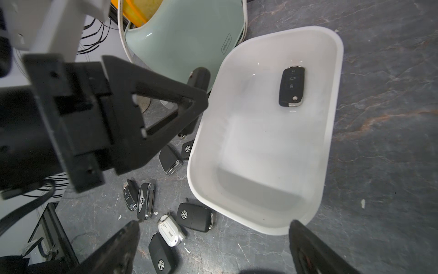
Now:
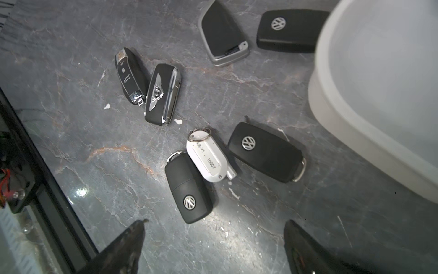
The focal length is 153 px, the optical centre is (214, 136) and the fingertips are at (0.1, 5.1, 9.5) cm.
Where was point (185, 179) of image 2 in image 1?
[157, 249]
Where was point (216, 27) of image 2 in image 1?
[165, 155]
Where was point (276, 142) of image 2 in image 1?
[195, 209]
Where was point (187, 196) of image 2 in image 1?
[159, 261]
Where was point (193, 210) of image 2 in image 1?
[163, 270]
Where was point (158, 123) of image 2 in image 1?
[144, 218]
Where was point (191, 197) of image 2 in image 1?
[161, 260]
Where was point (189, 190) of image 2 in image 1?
[160, 256]
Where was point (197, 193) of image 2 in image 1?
[164, 256]
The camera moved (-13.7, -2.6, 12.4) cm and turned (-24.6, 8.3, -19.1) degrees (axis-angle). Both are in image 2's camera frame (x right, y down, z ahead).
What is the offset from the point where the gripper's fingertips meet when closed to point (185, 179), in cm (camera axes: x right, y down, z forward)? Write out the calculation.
Same point in image 1: (157, 249)
Lens distortion: small
With the camera's turn undone = (157, 249) rotated by (24.6, -8.3, 19.1) degrees = (121, 149)
Parallax in x = 121 − 185 = -64 px
Pixels from centre = 121 − 214 = -93 px
Depth = (focal length × move right − pixels from centre × move ahead) ÷ parallax = (153 × (-13.7) − (-93) × 12.4) ÷ (-64) = (-2096.1 − (-1153.2)) ÷ (-64) = -942.9 ÷ (-64) = 14.7 cm
Right of the camera ≈ -2.8 cm
Down from the camera ≈ 3.9 cm
Offset = (right, down, depth) − fingertips = (-2.8, 3.9, 14.7) − (0.1, 5.1, 9.5) = (-2.9, -1.2, 5.2) cm
Between the fingers? no
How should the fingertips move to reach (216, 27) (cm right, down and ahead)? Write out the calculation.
Same point in image 1: (165, 155)
Lens distortion: small
With the camera's turn undone = (165, 155) rotated by (24.6, -8.3, 19.1) degrees = (143, 64)
Parallax in x = 143 − 216 = -73 px
Pixels from centre = 143 − 214 = -71 px
Depth = (focal length × move right − pixels from centre × move ahead) ÷ parallax = (153 × (-13.7) − (-71) × 12.4) ÷ (-73) = (-2096.1 − (-880.4)) ÷ (-73) = -1215.7 ÷ (-73) = 16.7 cm
Right of the camera ≈ 0.3 cm
Down from the camera ≈ -11.1 cm
Offset = (right, down, depth) − fingertips = (0.3, -11.1, 16.7) − (0.1, 5.1, 9.5) = (0.2, -16.2, 7.2) cm
Between the fingers? no
